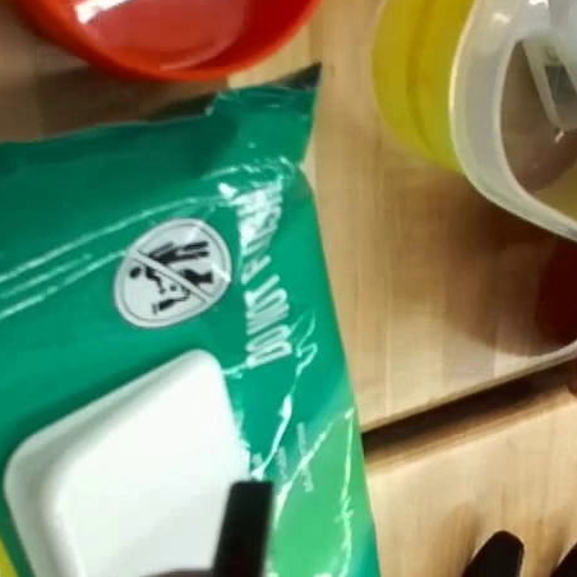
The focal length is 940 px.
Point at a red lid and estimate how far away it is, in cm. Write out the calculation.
Pixel: (156, 19)
Endpoints: (33, 22), (304, 22)
Size in the image = 304 - 33 = 271 px
Actual size: about 5.9 cm
Depth = focal length * actual size / size in the image = 940 * 5.9 / 271 = 20.5 cm
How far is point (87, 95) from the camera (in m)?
0.243
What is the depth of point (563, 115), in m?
0.304
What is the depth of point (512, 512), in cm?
41.2
